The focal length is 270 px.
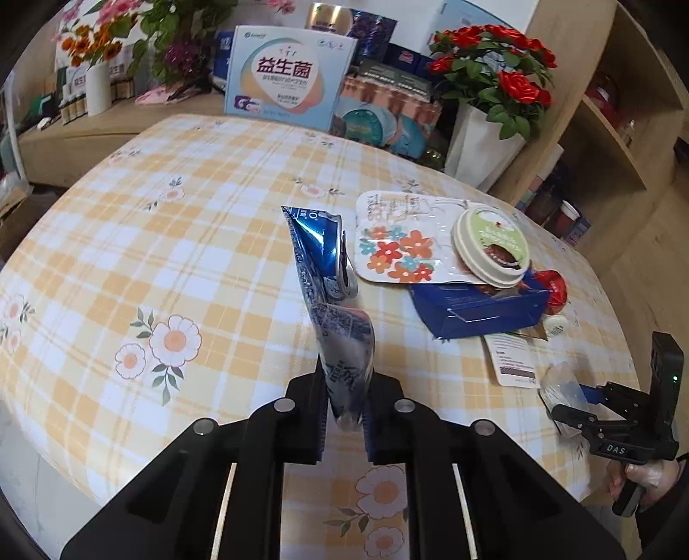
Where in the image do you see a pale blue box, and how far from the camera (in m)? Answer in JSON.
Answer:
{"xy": [289, 78], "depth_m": 0.433}

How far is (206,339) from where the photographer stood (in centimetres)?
16.3

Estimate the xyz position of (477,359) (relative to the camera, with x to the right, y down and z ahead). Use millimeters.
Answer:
(124, 67, 215)

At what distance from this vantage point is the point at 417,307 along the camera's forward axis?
0.736 ft

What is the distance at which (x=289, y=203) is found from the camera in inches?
10.88

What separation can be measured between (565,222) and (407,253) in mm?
666

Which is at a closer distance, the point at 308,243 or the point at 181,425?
the point at 308,243

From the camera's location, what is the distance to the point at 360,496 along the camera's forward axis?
12.6 cm

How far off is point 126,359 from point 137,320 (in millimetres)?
32

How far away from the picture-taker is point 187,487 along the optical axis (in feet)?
0.126

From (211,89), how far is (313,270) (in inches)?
35.80

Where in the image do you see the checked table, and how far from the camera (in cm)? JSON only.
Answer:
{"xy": [181, 241], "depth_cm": 20.6}

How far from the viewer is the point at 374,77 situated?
473 mm

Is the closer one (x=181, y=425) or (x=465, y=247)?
(x=181, y=425)

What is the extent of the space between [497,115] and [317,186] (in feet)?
1.169

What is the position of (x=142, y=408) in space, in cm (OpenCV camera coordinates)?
(-12.7, 7.7, 11.9)

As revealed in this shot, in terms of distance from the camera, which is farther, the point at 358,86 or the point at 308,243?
the point at 358,86

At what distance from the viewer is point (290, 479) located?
12.4cm

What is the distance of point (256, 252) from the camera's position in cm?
22.2

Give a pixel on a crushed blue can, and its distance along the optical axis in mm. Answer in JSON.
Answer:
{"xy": [327, 280], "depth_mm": 83}

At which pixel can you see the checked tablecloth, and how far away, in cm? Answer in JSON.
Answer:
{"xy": [207, 241], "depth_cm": 21.4}
